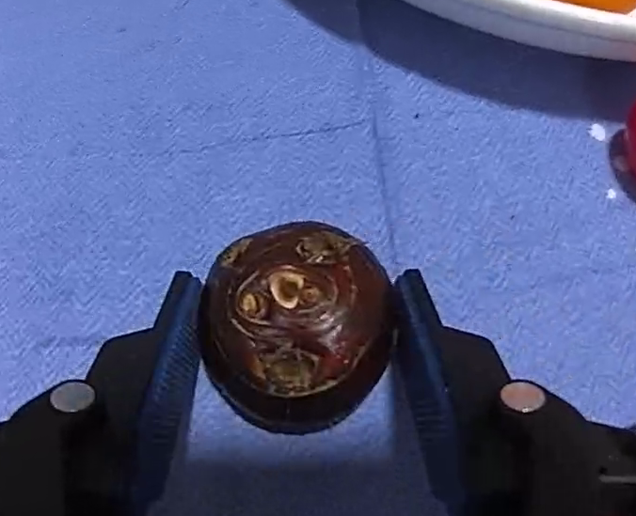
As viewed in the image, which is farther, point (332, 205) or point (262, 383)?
point (332, 205)

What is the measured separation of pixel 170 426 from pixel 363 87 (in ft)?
0.367

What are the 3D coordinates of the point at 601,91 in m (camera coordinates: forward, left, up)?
(0.161, -0.090, 0.049)

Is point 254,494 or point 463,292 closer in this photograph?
point 254,494

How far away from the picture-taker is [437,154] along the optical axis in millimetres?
151

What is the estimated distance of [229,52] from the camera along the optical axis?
17.1 cm

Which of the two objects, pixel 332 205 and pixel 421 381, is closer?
pixel 421 381

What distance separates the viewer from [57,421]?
0.074m

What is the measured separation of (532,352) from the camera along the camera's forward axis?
0.410 ft

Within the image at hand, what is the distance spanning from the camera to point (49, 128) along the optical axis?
0.159 m

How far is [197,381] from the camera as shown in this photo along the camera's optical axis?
122mm

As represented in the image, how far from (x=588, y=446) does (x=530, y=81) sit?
0.125 m

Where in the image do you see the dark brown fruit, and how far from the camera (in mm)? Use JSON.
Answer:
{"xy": [297, 324], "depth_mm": 105}

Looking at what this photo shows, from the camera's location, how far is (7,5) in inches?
7.50

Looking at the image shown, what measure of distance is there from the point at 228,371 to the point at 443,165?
0.261ft

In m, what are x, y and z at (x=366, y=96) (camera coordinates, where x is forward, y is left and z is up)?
(0.161, -0.014, 0.046)

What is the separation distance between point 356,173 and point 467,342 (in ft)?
0.214

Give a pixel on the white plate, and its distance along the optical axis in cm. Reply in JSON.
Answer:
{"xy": [615, 31], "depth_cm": 12.4}

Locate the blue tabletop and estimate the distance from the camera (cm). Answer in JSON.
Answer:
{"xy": [117, 111], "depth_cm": 16.0}

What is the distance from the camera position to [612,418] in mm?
117
